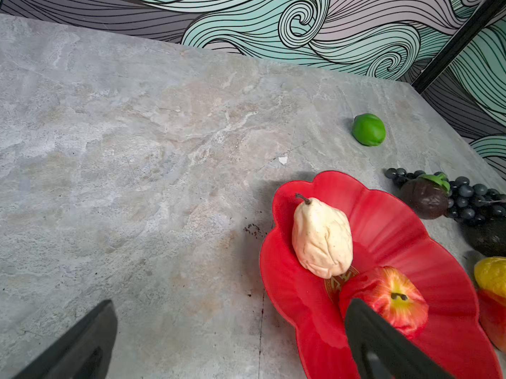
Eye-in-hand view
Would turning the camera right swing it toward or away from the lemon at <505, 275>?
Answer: Toward.
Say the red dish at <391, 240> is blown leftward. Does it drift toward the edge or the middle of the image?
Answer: The middle.
